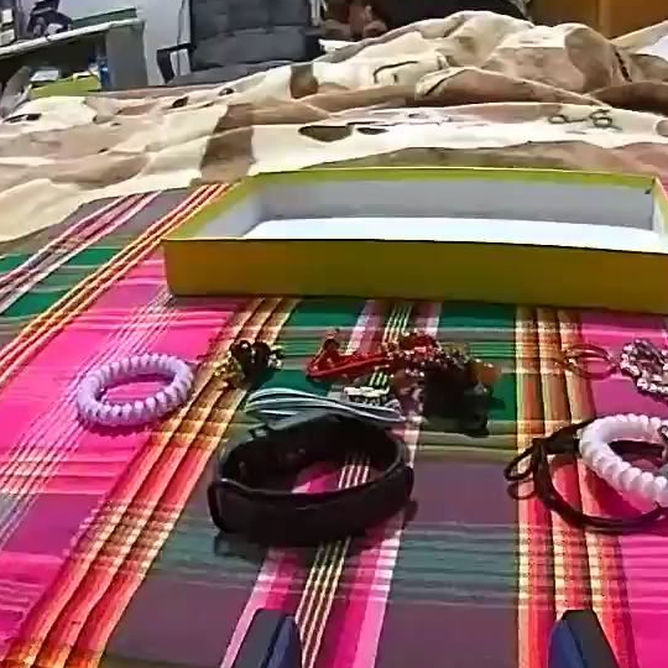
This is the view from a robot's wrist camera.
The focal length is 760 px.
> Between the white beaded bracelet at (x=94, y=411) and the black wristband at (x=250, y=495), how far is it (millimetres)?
112 millimetres.
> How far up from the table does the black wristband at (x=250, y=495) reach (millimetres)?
16 millimetres.
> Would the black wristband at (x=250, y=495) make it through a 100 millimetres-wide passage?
Yep.
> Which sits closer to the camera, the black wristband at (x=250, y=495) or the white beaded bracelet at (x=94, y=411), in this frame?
The black wristband.
